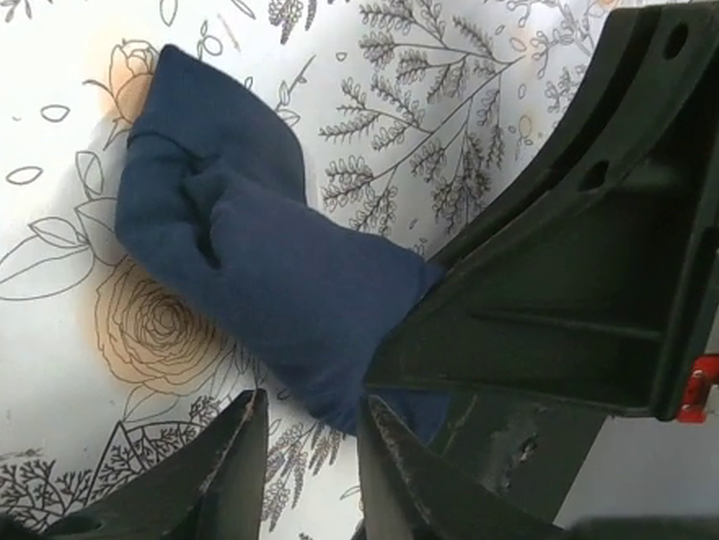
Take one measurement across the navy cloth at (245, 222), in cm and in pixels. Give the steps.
True size: about 8.2 cm
Edges: (134, 126), (381, 340)
Size in pixels = sqrt((381 - 134)^2 + (340 - 126)^2) = 327 px
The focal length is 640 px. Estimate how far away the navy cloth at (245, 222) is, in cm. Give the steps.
Depth = focal length * true size / size in pixels = 640 * 8.2 / 327 = 16.0 cm
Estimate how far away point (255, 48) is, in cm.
17.0
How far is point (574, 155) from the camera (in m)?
0.17
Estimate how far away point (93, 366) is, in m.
0.15
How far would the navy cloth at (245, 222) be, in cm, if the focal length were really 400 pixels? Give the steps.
Depth = focal length * true size / size in pixels = 400 * 8.2 / 327 = 10.0 cm
